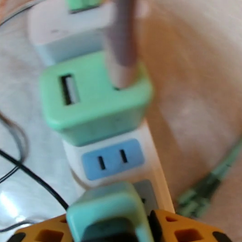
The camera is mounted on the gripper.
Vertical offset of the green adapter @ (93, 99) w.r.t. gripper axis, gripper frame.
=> Up: 0.060 m
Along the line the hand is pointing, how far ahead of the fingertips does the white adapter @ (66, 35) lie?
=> 0.022 m
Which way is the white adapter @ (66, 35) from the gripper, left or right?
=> Left
